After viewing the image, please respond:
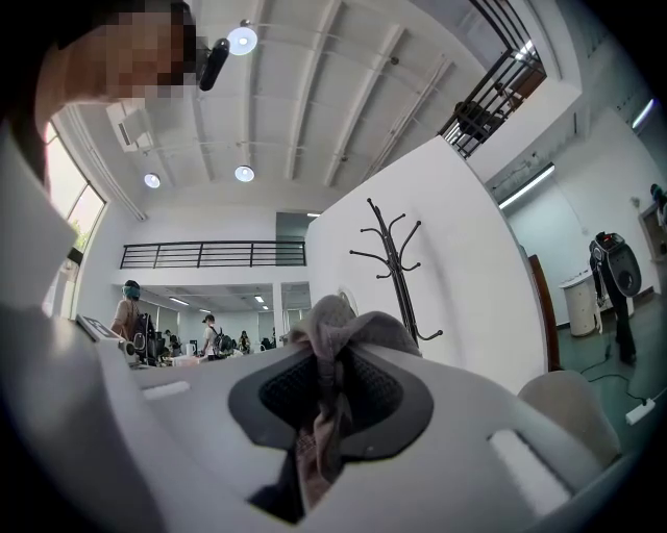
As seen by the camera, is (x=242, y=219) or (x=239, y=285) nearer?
(x=239, y=285)

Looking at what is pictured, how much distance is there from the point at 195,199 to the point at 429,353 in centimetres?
715.0

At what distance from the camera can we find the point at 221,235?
4189 mm

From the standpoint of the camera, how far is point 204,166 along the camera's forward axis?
12.714 feet

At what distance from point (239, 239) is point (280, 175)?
2988mm

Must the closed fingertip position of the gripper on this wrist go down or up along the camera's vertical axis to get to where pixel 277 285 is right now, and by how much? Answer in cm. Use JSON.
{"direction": "down", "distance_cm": 60.0}

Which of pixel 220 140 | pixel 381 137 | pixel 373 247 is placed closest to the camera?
pixel 373 247

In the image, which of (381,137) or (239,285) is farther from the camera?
(381,137)

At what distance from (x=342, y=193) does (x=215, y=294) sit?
6279 millimetres

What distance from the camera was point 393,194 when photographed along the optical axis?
45.20 inches

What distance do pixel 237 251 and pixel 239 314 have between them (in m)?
3.405

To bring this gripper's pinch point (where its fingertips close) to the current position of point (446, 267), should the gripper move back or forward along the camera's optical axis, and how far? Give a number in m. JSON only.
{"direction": "forward", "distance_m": 0.648}

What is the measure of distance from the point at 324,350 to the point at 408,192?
118.9 cm

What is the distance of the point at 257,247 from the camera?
14.613ft

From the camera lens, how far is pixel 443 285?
767 mm

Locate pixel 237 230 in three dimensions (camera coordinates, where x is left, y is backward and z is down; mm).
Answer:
(3164, -4447, -995)

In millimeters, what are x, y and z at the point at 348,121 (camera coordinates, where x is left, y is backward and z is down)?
(-363, -3824, -4296)

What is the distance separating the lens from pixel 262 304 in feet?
18.687

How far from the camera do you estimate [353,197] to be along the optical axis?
1.799 m

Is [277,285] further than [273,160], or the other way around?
[273,160]

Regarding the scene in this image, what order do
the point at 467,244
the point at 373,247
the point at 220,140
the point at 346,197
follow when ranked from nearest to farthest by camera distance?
the point at 467,244, the point at 373,247, the point at 346,197, the point at 220,140

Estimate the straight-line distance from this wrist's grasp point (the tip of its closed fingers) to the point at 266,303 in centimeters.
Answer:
633.4

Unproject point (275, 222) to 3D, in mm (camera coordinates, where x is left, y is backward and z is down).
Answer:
(2096, -5095, -1363)

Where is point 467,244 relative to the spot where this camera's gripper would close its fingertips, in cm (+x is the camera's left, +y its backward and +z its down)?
(-65.2, -53.4, -14.1)

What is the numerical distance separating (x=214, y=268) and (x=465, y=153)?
614.4 centimetres

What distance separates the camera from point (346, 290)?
1.906 meters

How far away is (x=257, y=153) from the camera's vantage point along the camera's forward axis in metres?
4.323
